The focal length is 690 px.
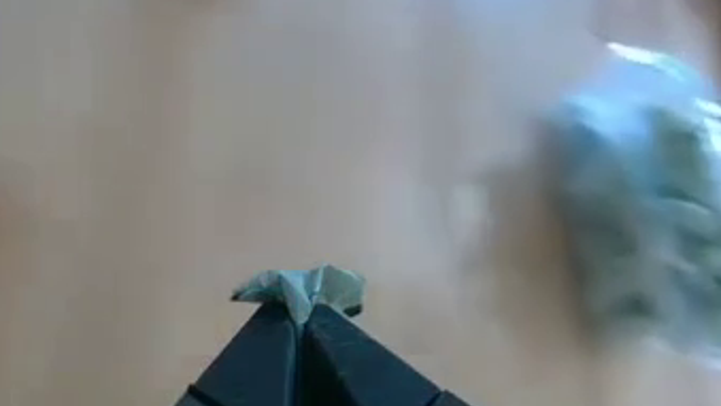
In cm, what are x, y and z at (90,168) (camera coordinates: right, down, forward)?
(-7.4, -1.0, 18.1)

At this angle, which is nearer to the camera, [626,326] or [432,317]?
[432,317]

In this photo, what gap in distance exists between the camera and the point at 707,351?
31.9cm

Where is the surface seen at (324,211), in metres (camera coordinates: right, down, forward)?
(-0.013, 0.003, 0.240)

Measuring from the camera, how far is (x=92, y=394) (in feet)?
0.540

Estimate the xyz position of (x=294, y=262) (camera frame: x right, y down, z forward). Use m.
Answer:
(-0.022, 0.019, 0.224)

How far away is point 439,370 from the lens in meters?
0.257

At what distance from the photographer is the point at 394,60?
292 millimetres

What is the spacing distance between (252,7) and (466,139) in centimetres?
11.5

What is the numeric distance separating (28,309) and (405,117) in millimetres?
171

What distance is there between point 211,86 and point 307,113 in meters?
0.040

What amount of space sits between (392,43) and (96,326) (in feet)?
0.581

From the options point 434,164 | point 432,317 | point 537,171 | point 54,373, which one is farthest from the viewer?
point 537,171

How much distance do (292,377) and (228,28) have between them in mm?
176

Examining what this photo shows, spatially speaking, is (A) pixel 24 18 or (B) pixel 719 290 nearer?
(A) pixel 24 18

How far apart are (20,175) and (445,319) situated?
0.163m

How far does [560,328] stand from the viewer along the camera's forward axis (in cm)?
32.0

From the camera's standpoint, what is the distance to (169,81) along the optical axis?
20.9cm

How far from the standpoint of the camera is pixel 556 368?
30.9 cm

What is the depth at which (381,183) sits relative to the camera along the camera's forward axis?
0.264m

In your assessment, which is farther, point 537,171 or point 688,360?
point 688,360

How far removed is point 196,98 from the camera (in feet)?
0.704

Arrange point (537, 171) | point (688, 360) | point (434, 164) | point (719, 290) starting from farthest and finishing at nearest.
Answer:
1. point (688, 360)
2. point (537, 171)
3. point (719, 290)
4. point (434, 164)
